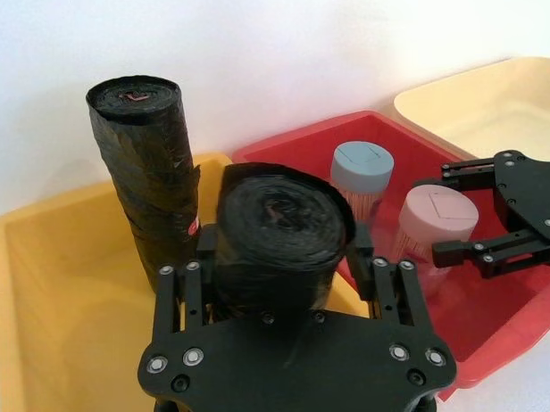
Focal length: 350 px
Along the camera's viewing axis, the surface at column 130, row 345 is 250 millimeters out.
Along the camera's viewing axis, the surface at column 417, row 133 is 363 millimeters out.
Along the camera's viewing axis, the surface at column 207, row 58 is 267 millimeters out.
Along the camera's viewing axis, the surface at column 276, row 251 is 118 millimeters out.
